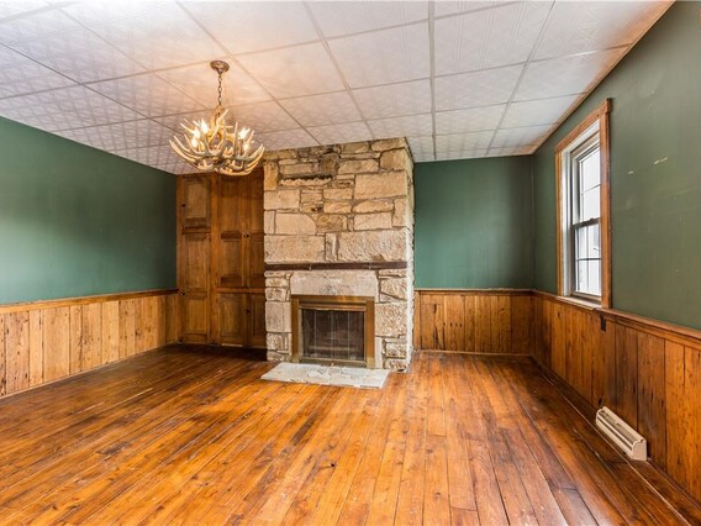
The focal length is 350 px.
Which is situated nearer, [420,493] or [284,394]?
[420,493]

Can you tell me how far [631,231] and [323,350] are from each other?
309 cm

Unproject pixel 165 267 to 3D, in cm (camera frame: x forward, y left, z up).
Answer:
(506, 274, -6)

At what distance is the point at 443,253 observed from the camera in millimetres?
4731

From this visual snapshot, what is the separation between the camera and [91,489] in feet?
5.96

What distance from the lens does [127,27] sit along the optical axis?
6.47 feet

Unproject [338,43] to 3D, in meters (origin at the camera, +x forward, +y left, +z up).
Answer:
(2.17, 0.08, 1.37)

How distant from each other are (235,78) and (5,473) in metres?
2.89

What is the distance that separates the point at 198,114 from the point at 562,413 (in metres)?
4.02

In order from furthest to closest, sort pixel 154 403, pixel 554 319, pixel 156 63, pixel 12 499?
1. pixel 554 319
2. pixel 154 403
3. pixel 156 63
4. pixel 12 499

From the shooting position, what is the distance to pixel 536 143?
4.12 m

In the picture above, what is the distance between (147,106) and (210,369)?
274cm

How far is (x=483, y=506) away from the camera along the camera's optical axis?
5.68 ft

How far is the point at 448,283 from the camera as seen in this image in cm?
472

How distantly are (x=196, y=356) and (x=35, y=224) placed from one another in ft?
7.37

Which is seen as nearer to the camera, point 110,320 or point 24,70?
point 24,70

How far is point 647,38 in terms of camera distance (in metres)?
2.14

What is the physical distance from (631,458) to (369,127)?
10.8 feet

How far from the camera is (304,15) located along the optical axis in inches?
75.1

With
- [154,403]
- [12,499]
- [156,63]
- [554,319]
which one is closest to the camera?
[12,499]

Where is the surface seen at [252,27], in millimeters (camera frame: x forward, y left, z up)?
(1999, 573, 1363)

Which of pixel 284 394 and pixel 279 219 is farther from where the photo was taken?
pixel 279 219

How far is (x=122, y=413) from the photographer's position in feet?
9.05
